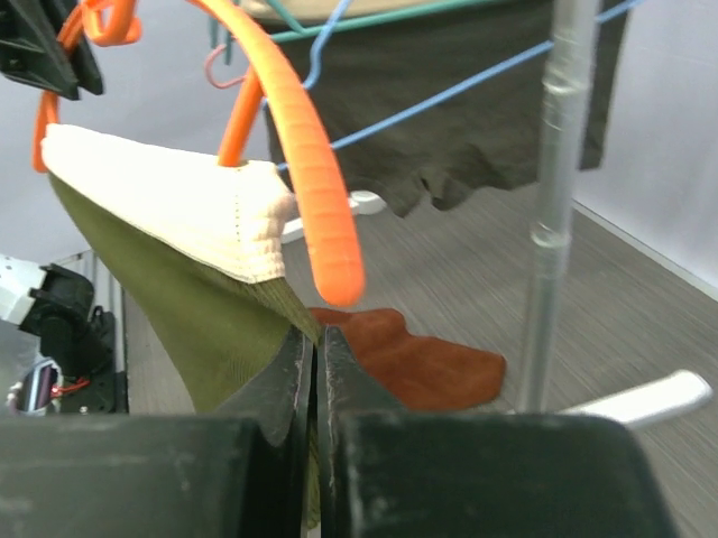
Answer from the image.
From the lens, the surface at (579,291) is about 0.642 m away.
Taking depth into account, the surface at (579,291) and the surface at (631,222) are 0.164 m apart.
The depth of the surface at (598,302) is 0.625 m.
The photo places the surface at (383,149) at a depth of 0.493 m.
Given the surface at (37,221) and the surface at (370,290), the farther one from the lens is the surface at (37,221).
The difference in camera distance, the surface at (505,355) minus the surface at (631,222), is -0.142 m.
